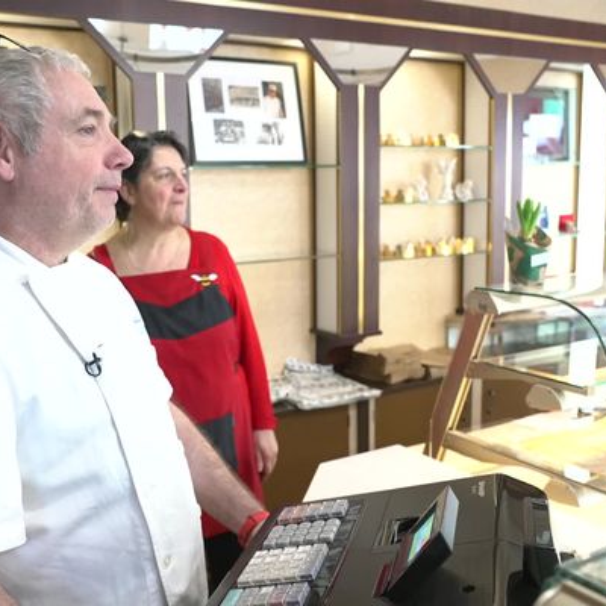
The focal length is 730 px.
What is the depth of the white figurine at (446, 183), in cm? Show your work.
Edge pixels: (445, 159), (441, 202)
Real size ≈ 21.7 cm
Size in pixels = √((445 − 441)² + (202 − 159)²) = 43 px
Depth = focal length × real size / size in pixels = 730 × 21.7 / 43 = 368.4 cm
